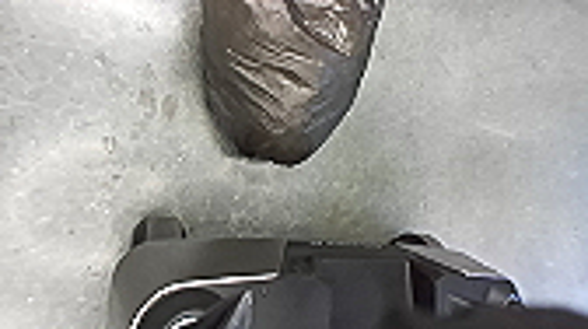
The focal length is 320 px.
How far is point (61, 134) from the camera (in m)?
0.498
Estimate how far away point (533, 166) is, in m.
1.135
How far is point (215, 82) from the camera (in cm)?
48.8
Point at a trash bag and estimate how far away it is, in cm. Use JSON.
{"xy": [285, 82], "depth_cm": 45.2}
